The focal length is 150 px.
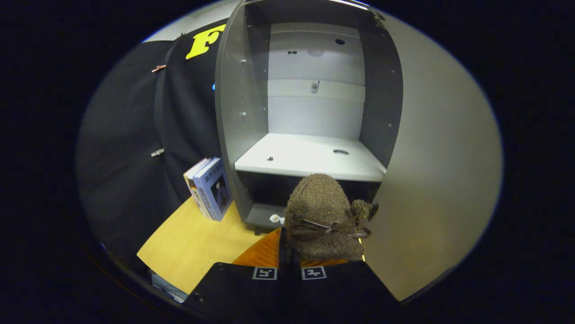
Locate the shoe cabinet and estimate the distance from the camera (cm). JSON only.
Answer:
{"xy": [233, 112], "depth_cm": 26.4}

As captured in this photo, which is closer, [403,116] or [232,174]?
[403,116]

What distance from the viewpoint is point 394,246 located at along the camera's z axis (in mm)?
163

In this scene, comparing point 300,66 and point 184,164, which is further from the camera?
point 184,164

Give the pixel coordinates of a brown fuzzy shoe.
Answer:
(321,216)

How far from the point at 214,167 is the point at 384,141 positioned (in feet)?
1.65

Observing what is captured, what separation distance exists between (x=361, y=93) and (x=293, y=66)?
0.855 ft

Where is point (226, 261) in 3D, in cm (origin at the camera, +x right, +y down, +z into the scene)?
(-19.5, 32.6, 32.6)

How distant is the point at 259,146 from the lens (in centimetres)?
40.1

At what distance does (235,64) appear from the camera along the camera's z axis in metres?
0.21

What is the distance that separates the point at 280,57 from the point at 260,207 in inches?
22.90

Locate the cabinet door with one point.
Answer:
(440,179)

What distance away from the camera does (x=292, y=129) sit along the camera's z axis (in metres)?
0.54

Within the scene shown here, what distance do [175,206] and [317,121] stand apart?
3.465 feet

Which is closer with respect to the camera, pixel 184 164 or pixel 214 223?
pixel 214 223

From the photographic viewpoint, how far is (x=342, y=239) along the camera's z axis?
0.330ft

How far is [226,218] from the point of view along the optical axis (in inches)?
19.37

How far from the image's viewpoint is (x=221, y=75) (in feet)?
0.60

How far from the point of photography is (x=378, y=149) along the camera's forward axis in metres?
0.34

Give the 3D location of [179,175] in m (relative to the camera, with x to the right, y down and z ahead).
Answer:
(-0.687, 0.052, 0.721)
